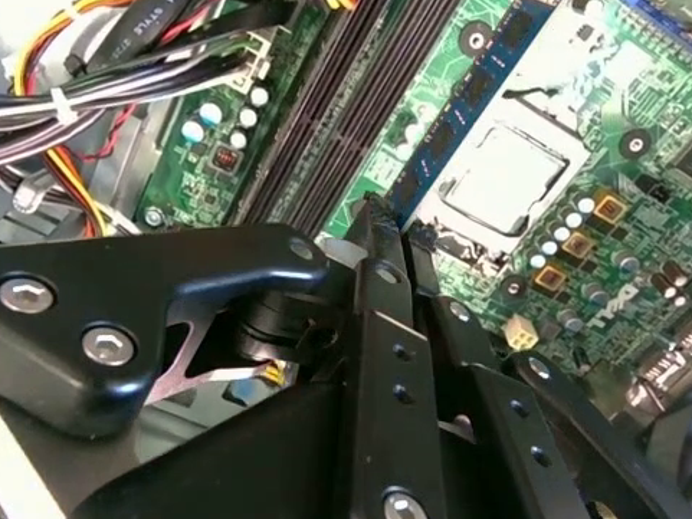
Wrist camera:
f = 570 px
The camera is separated from the point at column 331, row 424 by 8 centimeters.
Going straight from the point at column 674, row 391 to the point at column 390, row 266 covers 20 centimeters.
The depth gap between the point at column 392, row 236 and the farther point at column 115, row 160 is 8 centimeters.
Checking the point at column 515, row 508 against the point at column 390, row 266, the farther from the camera turns out to be the point at column 390, row 266.
